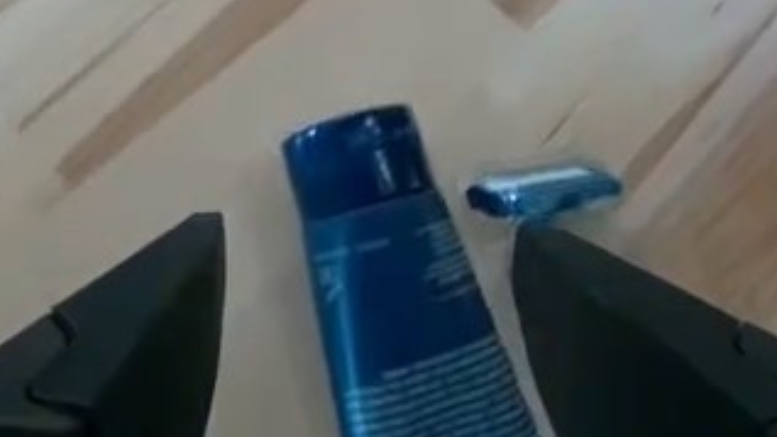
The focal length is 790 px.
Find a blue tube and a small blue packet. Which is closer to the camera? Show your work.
Blue tube: at (399, 343), depth ≈ 14.7 cm
Small blue packet: at (541, 191), depth ≈ 17.7 cm
Comparison: 14.7 < 17.7
Answer: blue tube
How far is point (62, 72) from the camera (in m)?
0.180
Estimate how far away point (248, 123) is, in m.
0.184
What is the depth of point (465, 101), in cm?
19.6
